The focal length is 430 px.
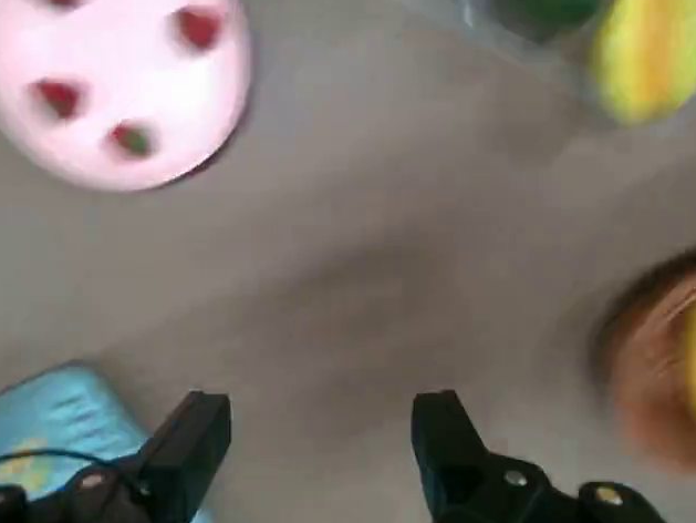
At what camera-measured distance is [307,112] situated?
1.213 ft

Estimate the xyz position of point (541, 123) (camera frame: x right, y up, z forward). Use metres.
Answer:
(0.175, 0.125, 0.384)

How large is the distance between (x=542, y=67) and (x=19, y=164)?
46.0 centimetres

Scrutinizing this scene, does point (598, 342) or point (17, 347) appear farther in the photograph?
point (598, 342)

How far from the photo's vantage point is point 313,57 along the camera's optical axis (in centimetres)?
35.7

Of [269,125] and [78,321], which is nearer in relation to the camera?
[269,125]

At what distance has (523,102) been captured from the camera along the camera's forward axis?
37.7 centimetres

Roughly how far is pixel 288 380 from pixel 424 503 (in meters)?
0.24

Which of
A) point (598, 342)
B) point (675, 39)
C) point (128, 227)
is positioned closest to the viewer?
point (675, 39)

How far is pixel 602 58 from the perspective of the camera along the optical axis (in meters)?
0.31

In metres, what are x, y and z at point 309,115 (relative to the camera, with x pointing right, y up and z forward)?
(-0.033, 0.126, 0.370)

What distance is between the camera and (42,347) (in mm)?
419

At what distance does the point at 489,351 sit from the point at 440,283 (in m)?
0.10

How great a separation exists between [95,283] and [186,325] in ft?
0.30

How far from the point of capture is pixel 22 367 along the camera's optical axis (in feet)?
1.39

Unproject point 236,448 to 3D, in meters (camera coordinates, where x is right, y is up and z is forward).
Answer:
(-0.123, -0.205, 0.468)

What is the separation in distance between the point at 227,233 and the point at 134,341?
148 millimetres

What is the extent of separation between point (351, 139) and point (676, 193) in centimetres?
32.2

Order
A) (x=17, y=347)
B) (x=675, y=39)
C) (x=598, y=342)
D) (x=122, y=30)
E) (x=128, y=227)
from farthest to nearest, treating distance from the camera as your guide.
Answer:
1. (x=598, y=342)
2. (x=17, y=347)
3. (x=128, y=227)
4. (x=122, y=30)
5. (x=675, y=39)

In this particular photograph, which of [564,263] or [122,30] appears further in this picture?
[564,263]

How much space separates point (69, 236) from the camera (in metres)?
0.39

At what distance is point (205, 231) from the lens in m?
0.40

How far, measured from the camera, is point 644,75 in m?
0.30
